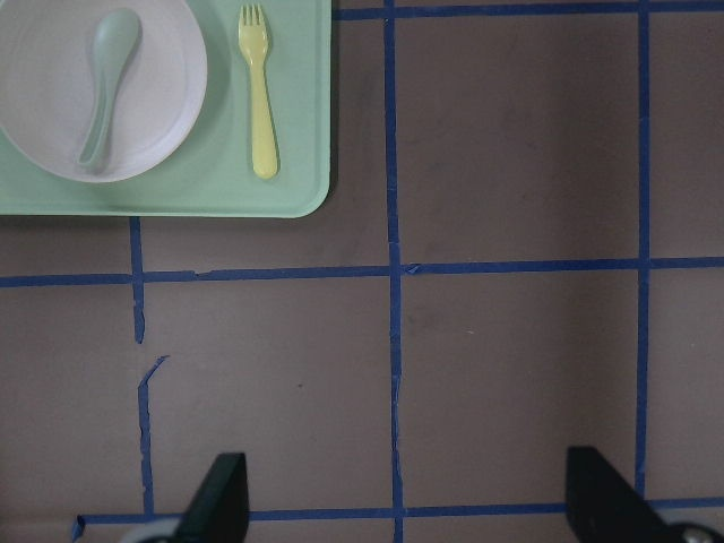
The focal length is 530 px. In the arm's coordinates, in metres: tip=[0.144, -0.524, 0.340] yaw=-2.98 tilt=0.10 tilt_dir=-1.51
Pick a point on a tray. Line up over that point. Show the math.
Tray: pixel (207, 180)
Where the gripper would land: (377, 332)
Error right in the image ≈ -0.155 m
Error up in the image ≈ 0.149 m
Image right, in the arm's axes = (cos(yaw), sin(yaw)) = (cos(-2.98), sin(-2.98)) = (-0.987, -0.161)
Image up, in the arm's axes = (-sin(yaw), cos(yaw)) = (0.161, -0.987)
Move = error right · image right + error up · image up = -0.155 · (-0.987, -0.161) + 0.149 · (0.161, -0.987) = (0.177, -0.122) m
Target = tip + move = (0.144, -0.524) + (0.177, -0.122) = (0.321, -0.646) m
Distance to move = √(0.177² + (-0.122)²) = 0.215 m
Lined up before the move (within 0.02 m)? 0.215 ≥ 0.02, so no
